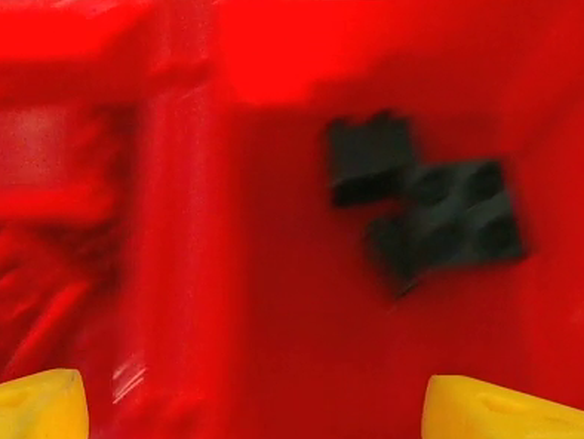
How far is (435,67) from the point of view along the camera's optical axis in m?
0.195

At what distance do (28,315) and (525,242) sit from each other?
0.155 meters

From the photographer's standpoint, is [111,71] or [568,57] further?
[111,71]

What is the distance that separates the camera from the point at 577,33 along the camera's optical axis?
0.163 m

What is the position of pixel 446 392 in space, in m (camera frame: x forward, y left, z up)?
(0.086, -0.022, -0.024)

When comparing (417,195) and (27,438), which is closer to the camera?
(27,438)

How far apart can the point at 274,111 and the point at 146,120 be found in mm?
81

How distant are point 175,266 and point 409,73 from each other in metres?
0.109

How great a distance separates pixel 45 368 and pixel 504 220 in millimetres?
152

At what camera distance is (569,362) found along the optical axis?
0.175 m

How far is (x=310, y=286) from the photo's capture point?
0.214 m

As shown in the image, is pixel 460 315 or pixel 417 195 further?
pixel 460 315

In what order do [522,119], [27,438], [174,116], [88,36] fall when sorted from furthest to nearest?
[522,119], [88,36], [174,116], [27,438]

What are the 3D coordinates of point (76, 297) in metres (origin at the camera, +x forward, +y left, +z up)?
(0.190, 0.071, -0.026)

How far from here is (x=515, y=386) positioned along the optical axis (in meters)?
0.201

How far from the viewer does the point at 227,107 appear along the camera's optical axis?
163 mm

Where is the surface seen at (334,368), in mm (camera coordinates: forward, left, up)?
(207, -14, -51)

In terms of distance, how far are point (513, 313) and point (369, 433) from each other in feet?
0.210

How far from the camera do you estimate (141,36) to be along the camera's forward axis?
0.170 m

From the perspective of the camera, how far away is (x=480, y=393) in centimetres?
8.6

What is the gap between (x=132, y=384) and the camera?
0.437ft

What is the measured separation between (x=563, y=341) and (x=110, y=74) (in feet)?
0.548

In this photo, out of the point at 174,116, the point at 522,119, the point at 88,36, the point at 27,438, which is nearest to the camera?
the point at 27,438
